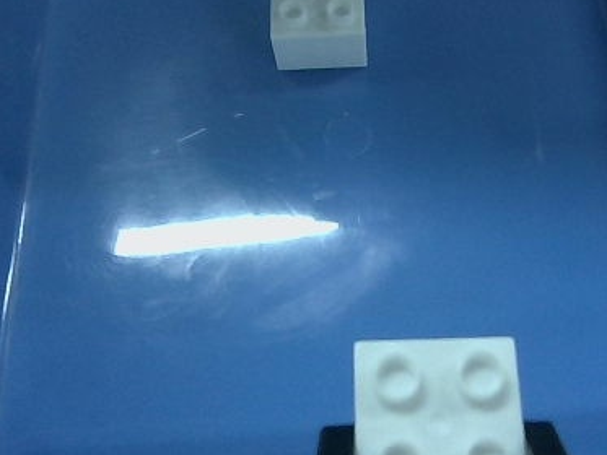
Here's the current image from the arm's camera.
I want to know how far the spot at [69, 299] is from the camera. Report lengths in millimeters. Approx. 245 millimeters
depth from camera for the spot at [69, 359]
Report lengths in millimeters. Approx. 237 millimeters
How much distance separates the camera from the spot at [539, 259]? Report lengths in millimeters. Approx. 234 millimeters
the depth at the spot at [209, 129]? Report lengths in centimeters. Approx. 26 centimeters
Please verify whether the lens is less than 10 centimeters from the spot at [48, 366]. No
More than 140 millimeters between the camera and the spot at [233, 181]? Yes
